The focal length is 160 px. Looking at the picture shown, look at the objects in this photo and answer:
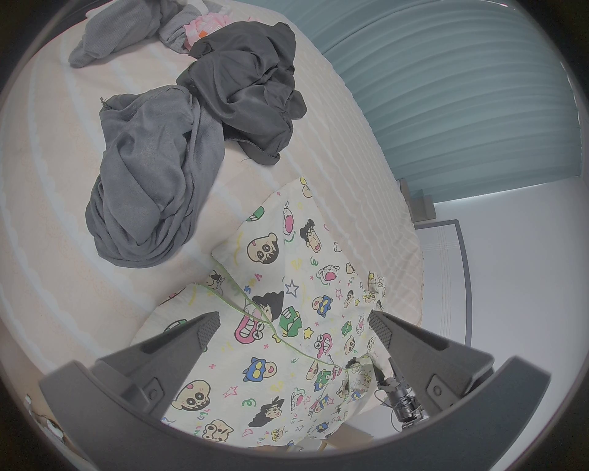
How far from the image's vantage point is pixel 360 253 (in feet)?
1.41

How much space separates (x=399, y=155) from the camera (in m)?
1.19

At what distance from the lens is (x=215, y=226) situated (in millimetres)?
180

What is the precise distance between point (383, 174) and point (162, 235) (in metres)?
0.98

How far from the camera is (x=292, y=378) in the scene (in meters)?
0.21

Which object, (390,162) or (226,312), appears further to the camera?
(390,162)

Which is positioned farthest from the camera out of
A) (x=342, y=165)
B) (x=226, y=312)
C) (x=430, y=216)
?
(x=430, y=216)

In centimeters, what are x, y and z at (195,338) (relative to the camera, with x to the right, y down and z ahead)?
(-5.1, 5.3, 6.5)

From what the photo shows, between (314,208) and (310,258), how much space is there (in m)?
0.10

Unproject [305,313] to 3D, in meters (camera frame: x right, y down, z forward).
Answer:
(0.020, 0.132, 0.254)

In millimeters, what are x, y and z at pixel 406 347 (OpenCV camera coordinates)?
(53, 52, 55)

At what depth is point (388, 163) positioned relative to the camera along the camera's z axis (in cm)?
130.6

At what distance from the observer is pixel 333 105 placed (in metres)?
0.50

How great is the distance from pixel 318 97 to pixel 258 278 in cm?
57.7

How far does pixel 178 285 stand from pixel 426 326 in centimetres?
132.3

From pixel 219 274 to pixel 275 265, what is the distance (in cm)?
7.6

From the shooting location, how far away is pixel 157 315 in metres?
0.12

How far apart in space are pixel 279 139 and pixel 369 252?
0.42 metres

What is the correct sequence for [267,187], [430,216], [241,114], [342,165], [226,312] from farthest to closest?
[430,216]
[342,165]
[267,187]
[226,312]
[241,114]

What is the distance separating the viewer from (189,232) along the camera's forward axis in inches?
5.81

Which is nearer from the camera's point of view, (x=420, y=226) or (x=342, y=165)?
(x=342, y=165)

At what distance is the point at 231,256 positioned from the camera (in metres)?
0.18

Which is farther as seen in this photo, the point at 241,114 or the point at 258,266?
the point at 258,266
